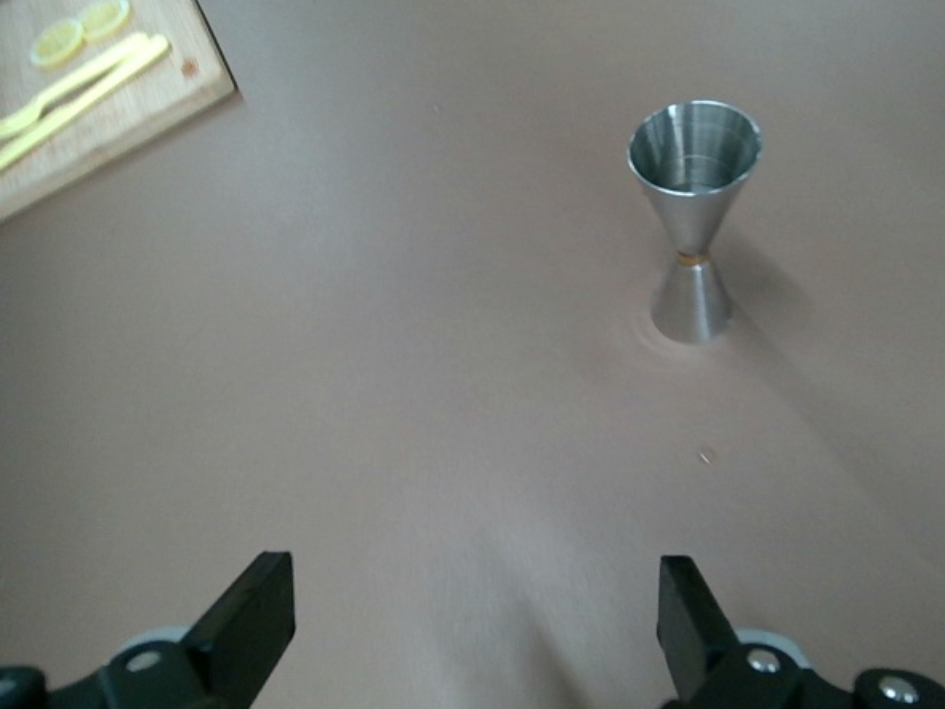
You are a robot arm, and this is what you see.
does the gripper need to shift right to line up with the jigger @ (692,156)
Yes

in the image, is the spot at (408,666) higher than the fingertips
No

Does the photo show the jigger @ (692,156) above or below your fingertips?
Above

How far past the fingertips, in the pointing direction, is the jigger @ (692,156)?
11 cm

